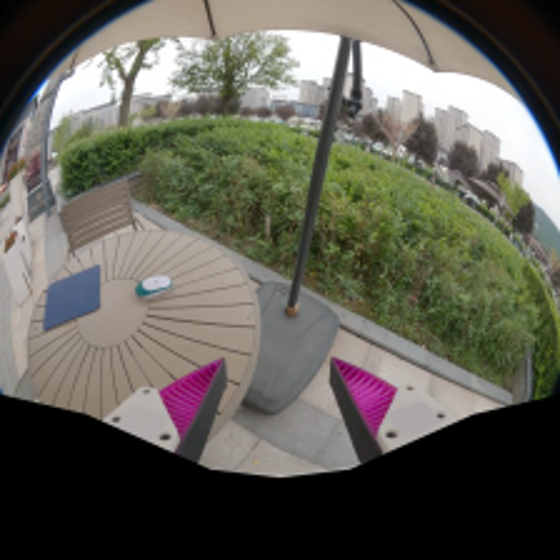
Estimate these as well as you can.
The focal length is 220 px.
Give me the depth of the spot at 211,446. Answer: 81.2 cm
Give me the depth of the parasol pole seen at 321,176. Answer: 74.6 cm
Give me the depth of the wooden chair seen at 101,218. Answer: 88.3 cm
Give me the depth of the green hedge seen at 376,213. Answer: 141.4 cm
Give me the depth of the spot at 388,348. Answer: 137.0 cm
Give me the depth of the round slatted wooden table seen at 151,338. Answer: 40.4 cm
